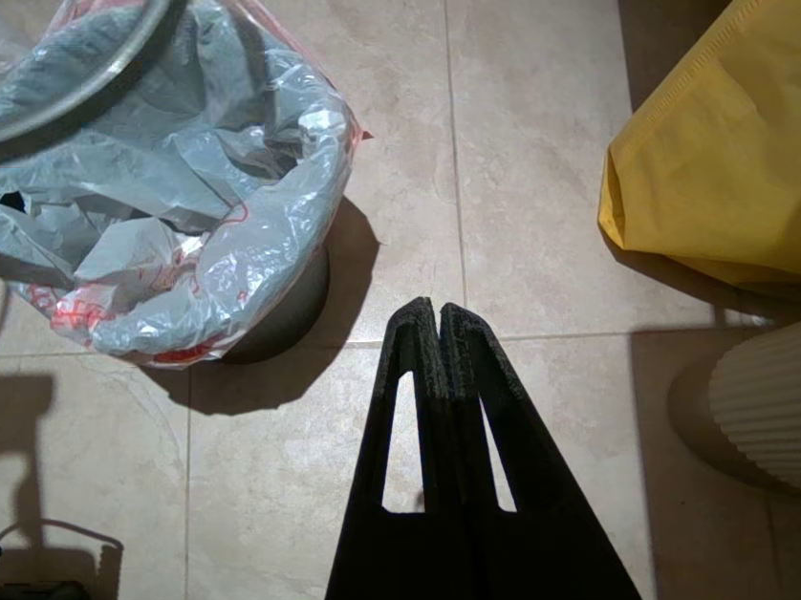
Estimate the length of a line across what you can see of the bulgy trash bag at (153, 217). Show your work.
Physical size ≈ 25.6 cm
Opposite edges: (36, 308), (330, 83)
Size in pixels = √((330 − 36)² + (308 − 83)²) = 370 px
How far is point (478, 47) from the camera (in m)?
0.732
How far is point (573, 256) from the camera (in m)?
0.689
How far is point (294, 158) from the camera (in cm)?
46.7
